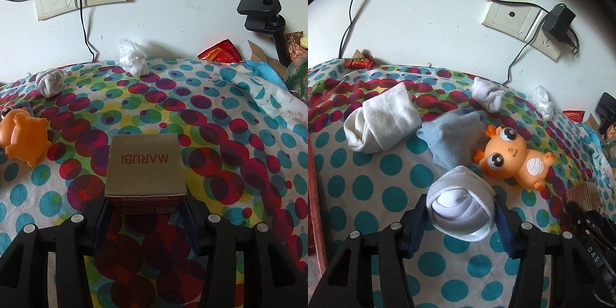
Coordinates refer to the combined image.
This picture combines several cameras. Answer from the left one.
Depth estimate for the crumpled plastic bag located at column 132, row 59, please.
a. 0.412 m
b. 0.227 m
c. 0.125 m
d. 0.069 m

b

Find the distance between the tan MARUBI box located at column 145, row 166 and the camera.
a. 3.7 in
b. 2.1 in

a

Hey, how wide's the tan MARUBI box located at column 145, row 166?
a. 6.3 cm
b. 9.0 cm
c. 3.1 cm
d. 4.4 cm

d

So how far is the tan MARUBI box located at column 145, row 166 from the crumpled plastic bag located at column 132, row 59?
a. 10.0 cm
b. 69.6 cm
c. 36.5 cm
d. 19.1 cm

d

